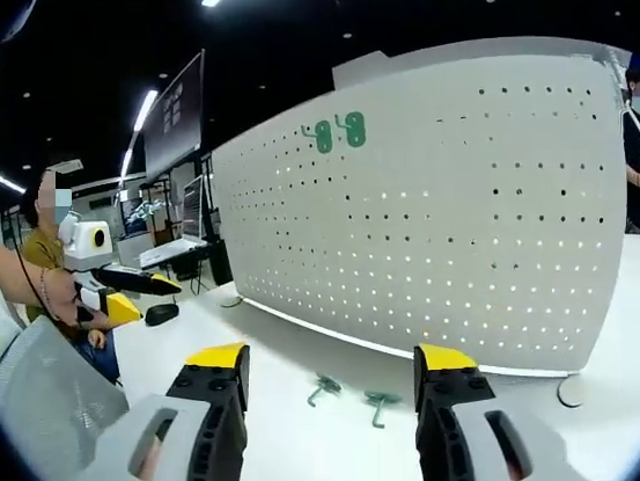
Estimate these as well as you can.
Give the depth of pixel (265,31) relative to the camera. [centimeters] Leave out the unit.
182.1
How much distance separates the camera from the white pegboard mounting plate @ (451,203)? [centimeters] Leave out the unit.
22.8
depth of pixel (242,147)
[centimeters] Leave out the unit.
43.2
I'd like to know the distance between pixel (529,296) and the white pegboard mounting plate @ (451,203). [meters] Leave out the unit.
0.139
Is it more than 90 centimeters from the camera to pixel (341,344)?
no
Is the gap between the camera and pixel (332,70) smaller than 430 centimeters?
yes
